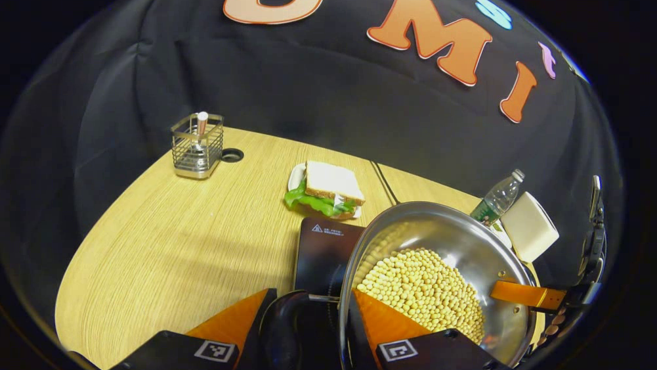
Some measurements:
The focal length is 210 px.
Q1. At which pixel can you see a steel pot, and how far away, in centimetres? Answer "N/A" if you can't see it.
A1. (448, 235), 23.4 cm

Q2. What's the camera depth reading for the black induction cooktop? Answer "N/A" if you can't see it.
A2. ~21.4 cm.

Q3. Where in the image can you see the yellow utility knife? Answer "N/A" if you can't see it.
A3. N/A

